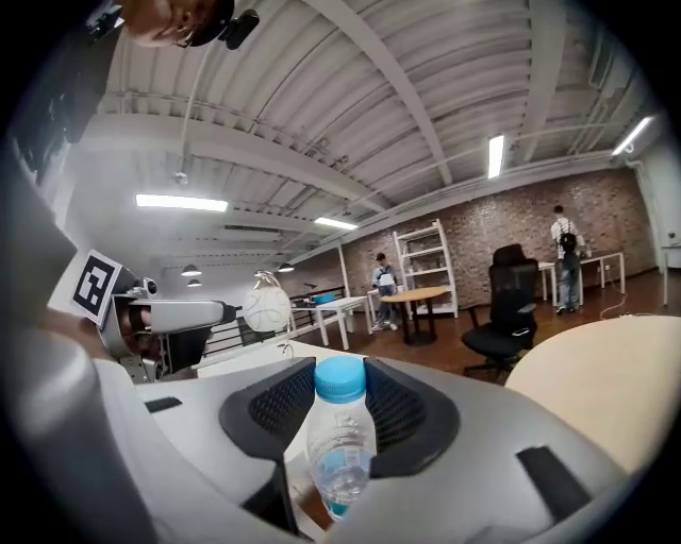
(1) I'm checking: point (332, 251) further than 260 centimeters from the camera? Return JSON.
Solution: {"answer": true}
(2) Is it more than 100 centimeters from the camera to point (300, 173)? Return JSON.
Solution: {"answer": true}
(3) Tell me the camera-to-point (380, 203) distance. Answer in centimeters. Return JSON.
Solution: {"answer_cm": 344}
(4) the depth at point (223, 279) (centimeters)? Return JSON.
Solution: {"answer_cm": 501}
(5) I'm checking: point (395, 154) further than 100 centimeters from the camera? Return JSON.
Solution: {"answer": true}
